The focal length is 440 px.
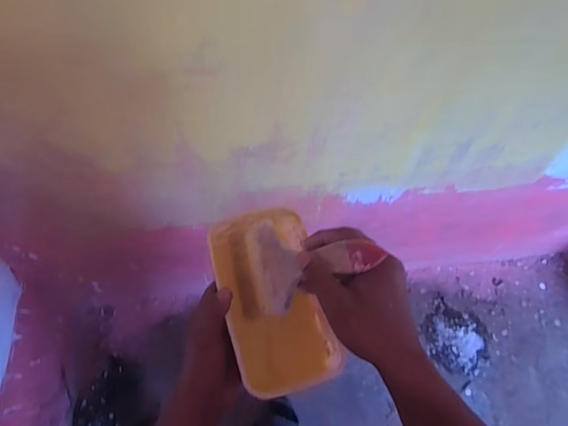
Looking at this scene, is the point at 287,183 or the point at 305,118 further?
the point at 287,183

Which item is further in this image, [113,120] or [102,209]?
[102,209]

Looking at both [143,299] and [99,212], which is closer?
[99,212]

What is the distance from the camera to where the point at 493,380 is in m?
1.374

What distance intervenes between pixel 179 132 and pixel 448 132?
0.430 meters

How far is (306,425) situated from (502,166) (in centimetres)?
87.0

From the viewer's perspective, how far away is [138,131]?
0.604 metres

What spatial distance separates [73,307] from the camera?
1174 mm

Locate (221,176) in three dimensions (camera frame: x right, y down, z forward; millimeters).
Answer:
(-108, -63, 739)

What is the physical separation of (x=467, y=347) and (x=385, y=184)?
781 mm

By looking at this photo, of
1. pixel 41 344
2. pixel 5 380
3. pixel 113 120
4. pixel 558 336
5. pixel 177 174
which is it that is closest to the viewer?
pixel 113 120

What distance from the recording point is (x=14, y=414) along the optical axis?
3.054 feet

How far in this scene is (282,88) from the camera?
55.3 cm

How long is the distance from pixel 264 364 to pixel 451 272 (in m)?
1.134

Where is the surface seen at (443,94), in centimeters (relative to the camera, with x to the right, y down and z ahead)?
(22.6, -17.1, 64.9)

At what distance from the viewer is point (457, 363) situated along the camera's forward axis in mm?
1392

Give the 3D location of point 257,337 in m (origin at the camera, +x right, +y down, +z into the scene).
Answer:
(-0.031, 0.138, 0.497)

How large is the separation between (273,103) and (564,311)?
1.309 meters

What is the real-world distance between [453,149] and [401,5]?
36.3cm

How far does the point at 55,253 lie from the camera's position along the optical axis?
96.8cm

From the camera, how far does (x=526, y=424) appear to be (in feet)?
4.426

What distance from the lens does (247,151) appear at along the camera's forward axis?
2.286 ft

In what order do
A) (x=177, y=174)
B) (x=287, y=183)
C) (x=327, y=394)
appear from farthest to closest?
(x=327, y=394), (x=287, y=183), (x=177, y=174)
